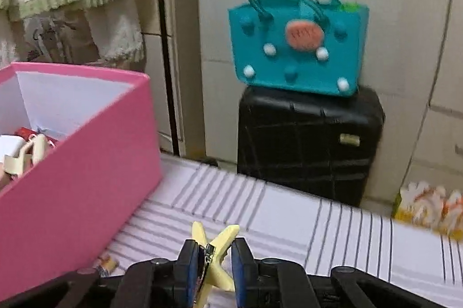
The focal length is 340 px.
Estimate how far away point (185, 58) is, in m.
1.25
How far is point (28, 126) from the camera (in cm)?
37.9
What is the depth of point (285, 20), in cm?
67.4
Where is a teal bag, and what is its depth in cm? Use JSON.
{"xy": [291, 41], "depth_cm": 67.3}
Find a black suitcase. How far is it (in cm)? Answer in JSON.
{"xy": [313, 144], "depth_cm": 76.8}
